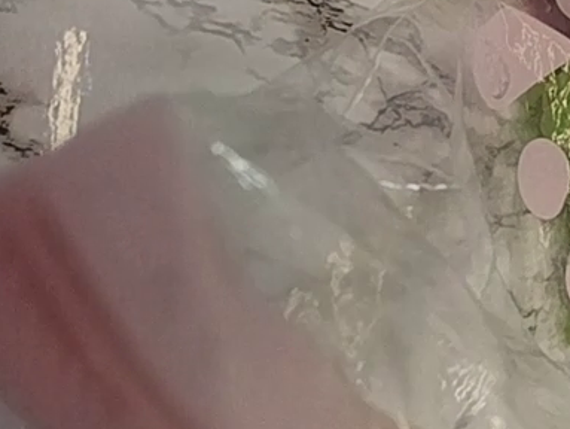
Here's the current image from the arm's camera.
- camera-to-point at (18, 398) distance: 85 mm.
- distance from camera to the point at (61, 274): 93 mm.
- the point at (485, 146) range from camera: 170 mm.
- camera depth of the point at (511, 119): 168 mm.
- depth reading for the point at (304, 301): 123 mm.
- the point at (31, 259) camera depth: 90 mm.
